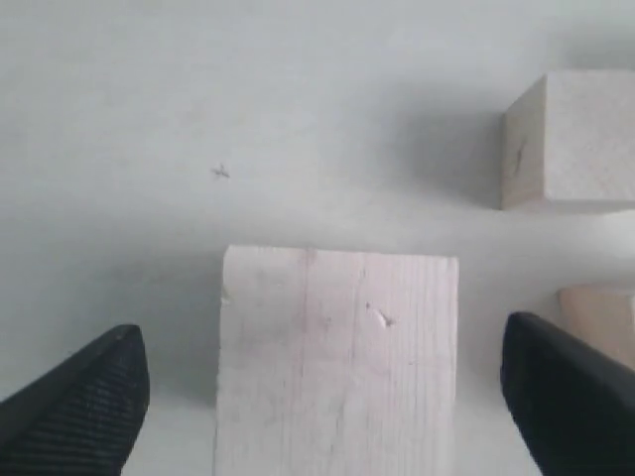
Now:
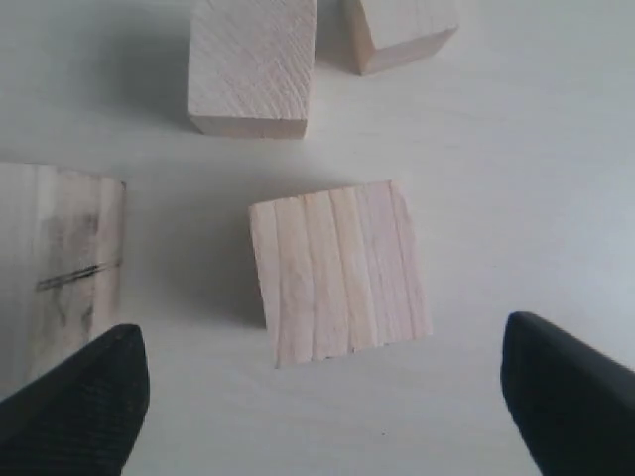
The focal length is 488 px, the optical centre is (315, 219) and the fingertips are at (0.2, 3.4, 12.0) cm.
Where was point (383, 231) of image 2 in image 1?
out of view
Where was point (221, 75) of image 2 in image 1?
[580, 158]
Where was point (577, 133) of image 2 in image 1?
out of view
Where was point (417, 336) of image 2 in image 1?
out of view
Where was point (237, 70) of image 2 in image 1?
[596, 153]
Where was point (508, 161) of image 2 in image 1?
out of view
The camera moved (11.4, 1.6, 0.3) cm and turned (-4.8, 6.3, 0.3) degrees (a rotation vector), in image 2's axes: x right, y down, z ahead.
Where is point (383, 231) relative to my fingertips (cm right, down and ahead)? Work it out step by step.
In image 1: out of view, so can't triangulate
Estimated depth: about 18.1 cm
Right of the camera = (x - centre x) * depth / focal length = (383 - 315) * 18.1 / 488 = 2.5 cm
Down from the camera = (y - centre y) * depth / focal length = (231 - 219) * 18.1 / 488 = 0.4 cm
Offset = (right, down, depth) - fingertips = (2.5, 0.4, 18.1) - (0.2, 3.4, 12.0) = (2.3, -3.0, 6.1) cm
Between the fingers? no
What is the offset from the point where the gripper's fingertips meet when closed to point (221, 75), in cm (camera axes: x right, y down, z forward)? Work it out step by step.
In image 1: (580, 158)
Lens distortion: small
Corrected for the turn = (580, 158) rotated by (4.8, -6.3, -0.3) degrees = (517, 119)
Disparity in x = 517 - 221 = 296 px
Pixels from centre = 517 - 315 = 202 px
Depth = (focal length * move right - pixels from centre * move ahead) / disparity = (488 * 11.4 - 202 * 0.3) / 296 = (5563.2 - 60.6) / 296 = 5502.6 / 296 = 18.6 cm
Right of the camera = (x - centre x) * depth / focal length = (221 - 315) * 18.6 / 488 = -3.6 cm
Down from the camera = (y - centre y) * depth / focal length = (75 - 219) * 18.6 / 488 = -5.5 cm
Offset = (right, down, depth) - fingertips = (-3.6, -5.5, 18.6) - (0.2, 3.4, 12.0) = (-3.8, -8.9, 6.6) cm
Between the fingers? no
